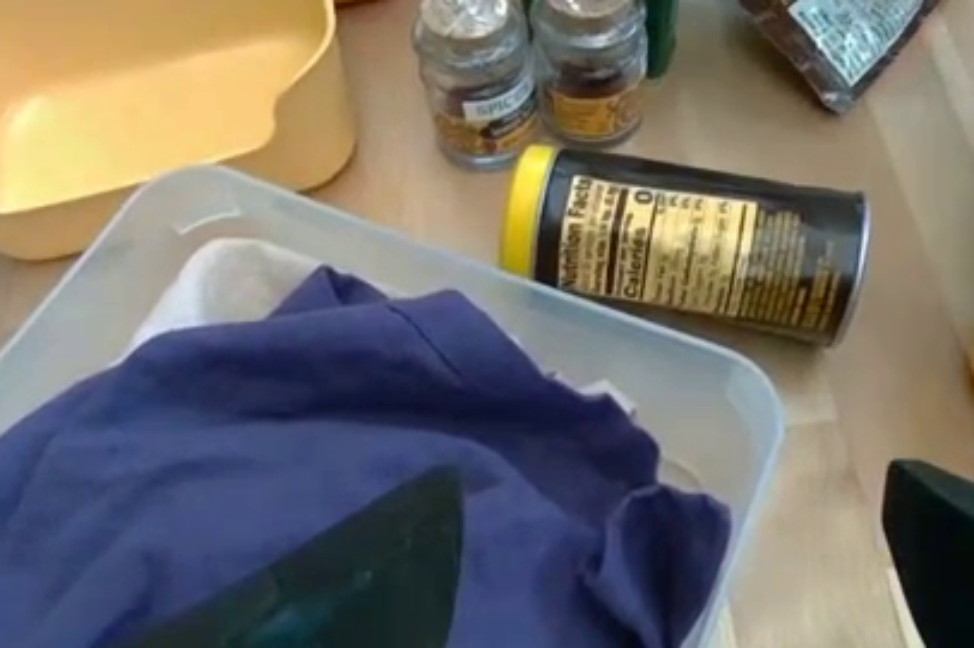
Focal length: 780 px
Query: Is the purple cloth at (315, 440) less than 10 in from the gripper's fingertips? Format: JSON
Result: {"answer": true}
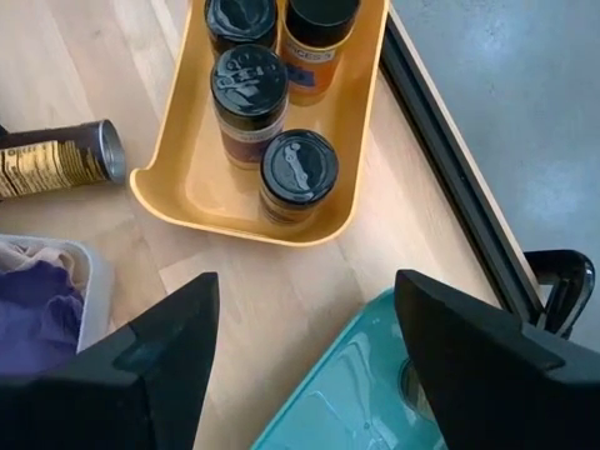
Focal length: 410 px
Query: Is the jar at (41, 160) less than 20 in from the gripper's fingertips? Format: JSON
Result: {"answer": true}
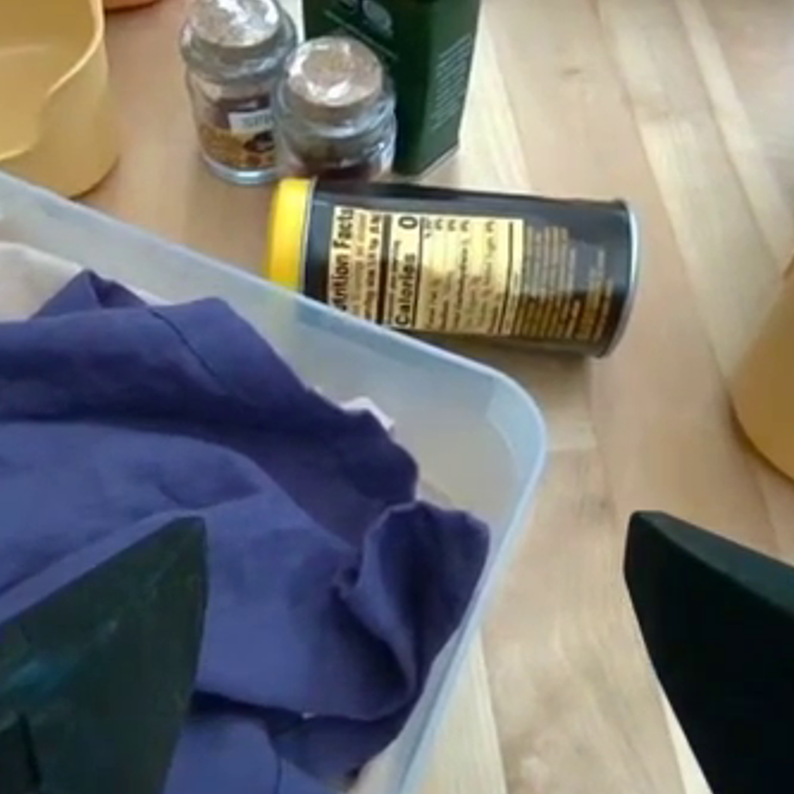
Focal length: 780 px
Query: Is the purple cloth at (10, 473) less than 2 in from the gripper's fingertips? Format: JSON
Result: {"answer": false}
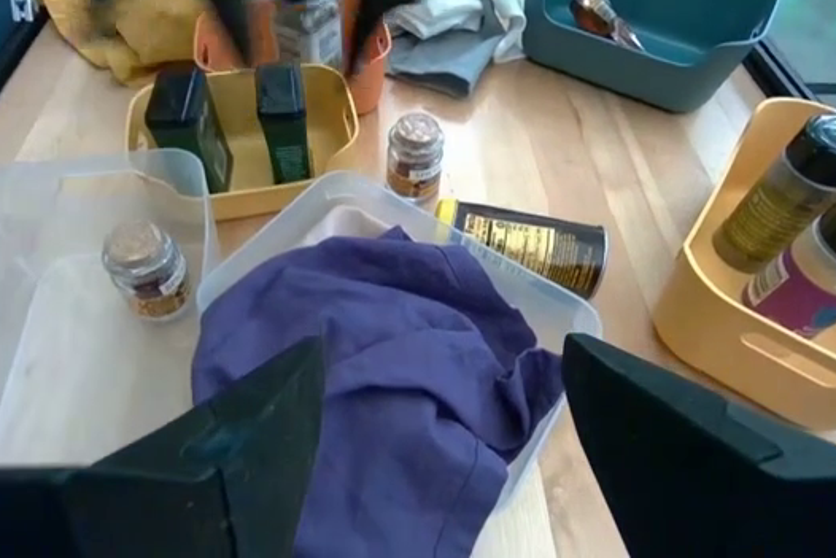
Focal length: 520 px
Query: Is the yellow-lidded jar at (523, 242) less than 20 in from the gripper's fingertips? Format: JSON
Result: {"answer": true}
